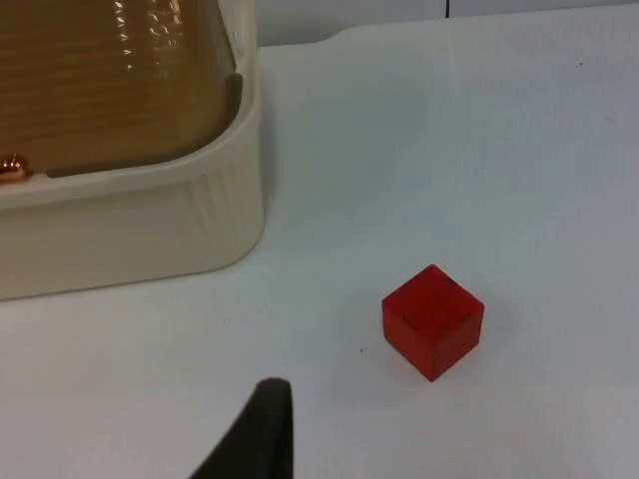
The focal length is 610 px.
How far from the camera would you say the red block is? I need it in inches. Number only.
15.8
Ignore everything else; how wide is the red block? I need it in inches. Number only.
2.6
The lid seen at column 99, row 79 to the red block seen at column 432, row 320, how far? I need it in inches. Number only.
10.3
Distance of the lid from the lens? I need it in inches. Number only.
15.1
